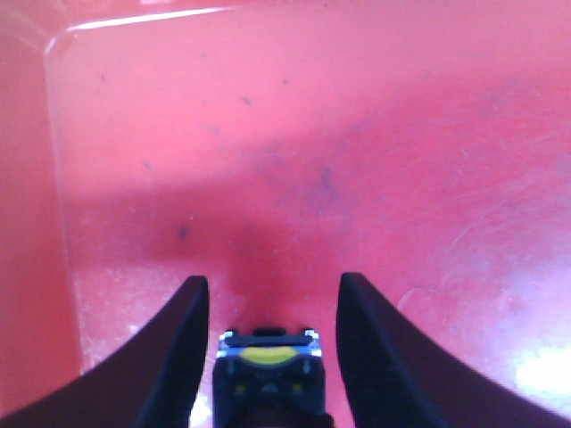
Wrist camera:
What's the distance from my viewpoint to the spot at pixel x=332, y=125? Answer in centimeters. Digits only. 15.9
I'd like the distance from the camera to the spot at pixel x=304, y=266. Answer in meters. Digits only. 0.158
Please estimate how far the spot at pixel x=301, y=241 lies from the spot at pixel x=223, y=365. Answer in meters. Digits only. 0.058
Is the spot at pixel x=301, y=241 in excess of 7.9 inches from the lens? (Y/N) N.
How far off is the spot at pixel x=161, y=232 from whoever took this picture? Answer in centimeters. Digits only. 15.8
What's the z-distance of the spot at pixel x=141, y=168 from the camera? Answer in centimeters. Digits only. 15.8
